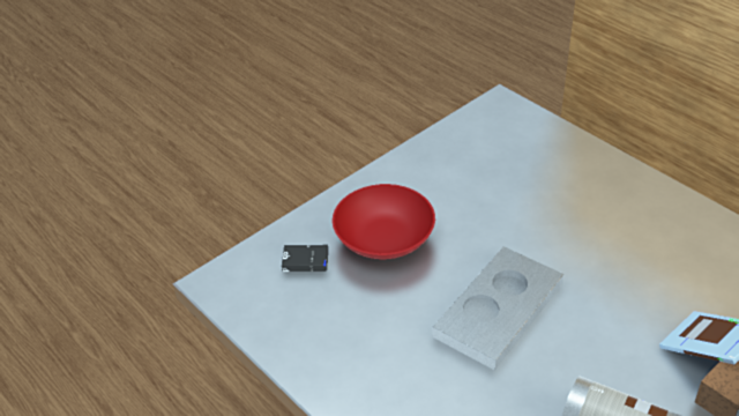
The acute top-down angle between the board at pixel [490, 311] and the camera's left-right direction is 53 deg.
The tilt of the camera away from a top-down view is 47 deg.
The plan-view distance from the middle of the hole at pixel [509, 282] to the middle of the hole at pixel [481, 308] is 5 cm.
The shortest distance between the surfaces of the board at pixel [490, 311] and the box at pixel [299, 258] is 16 cm.
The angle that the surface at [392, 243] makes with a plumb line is 90 deg.
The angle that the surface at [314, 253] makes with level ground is 0 deg.
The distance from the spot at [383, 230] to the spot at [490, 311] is 19 cm.
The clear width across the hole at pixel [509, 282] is 4 cm.
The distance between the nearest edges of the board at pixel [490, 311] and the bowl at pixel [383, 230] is 8 cm.
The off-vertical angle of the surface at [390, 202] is 46 deg.
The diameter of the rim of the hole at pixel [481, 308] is 4 cm.
